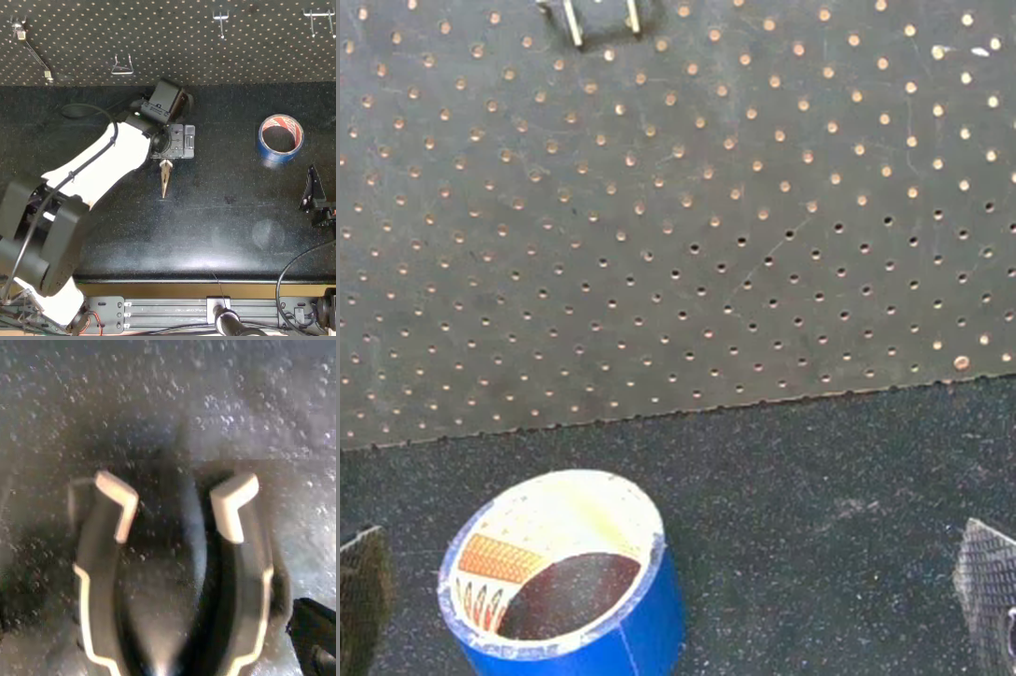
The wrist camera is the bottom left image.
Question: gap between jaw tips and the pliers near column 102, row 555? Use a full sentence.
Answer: From the end effector fingertips to the pliers near column 102, row 555 it is 3.0 cm.

